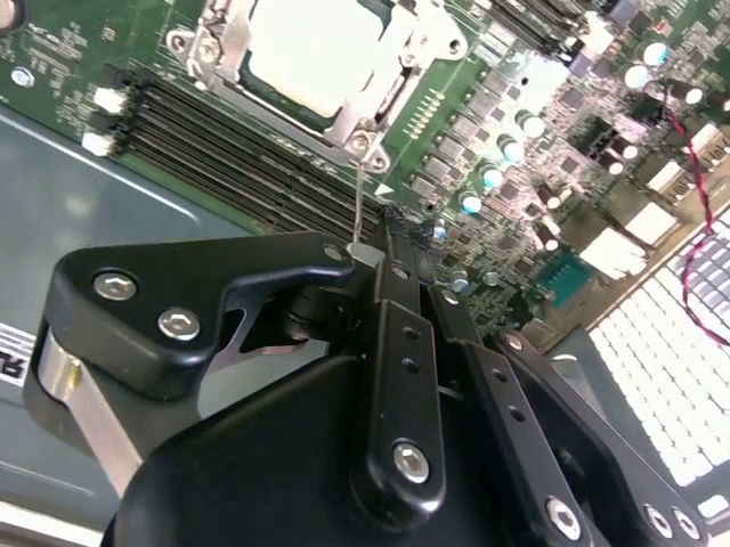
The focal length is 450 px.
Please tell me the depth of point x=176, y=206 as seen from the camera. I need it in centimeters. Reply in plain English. 20.8 centimetres.
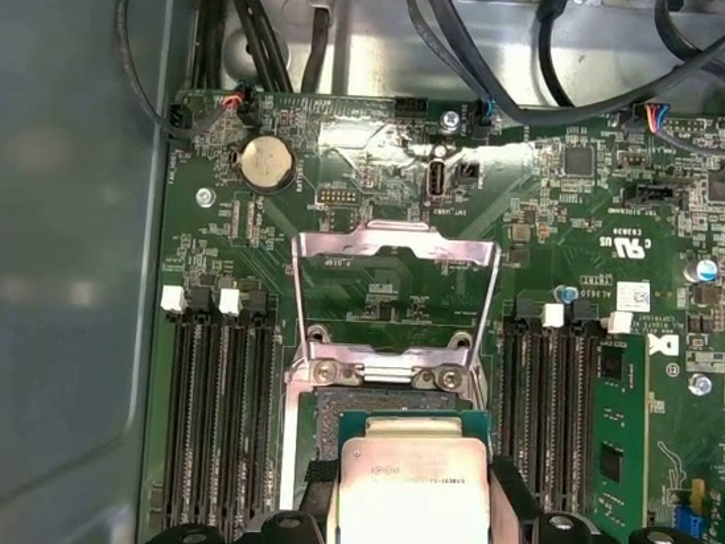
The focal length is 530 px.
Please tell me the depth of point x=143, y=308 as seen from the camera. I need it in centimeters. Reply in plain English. 19.7 centimetres.
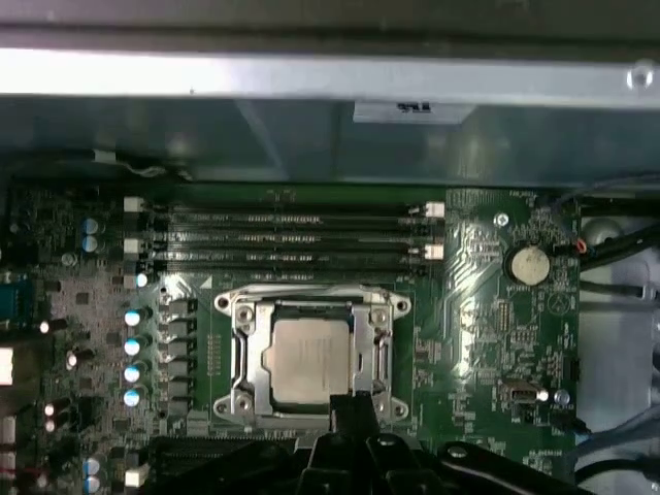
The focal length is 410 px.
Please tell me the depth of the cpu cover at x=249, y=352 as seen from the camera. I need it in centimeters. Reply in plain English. 21.0 centimetres.
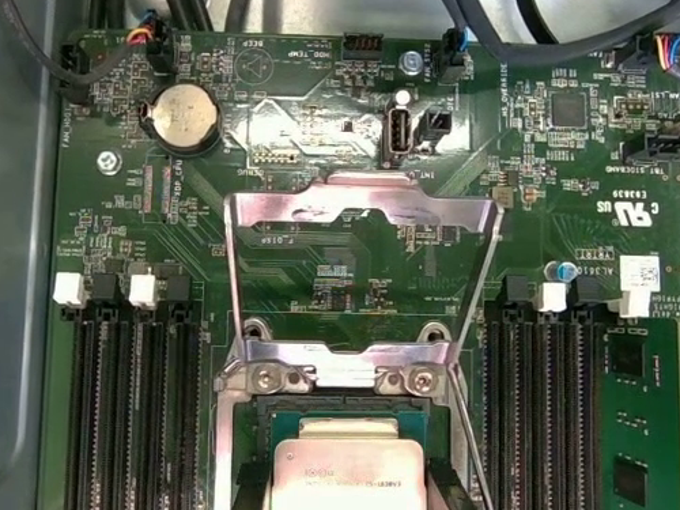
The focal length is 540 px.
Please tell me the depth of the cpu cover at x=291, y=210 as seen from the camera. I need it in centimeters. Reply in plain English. 11.8 centimetres.
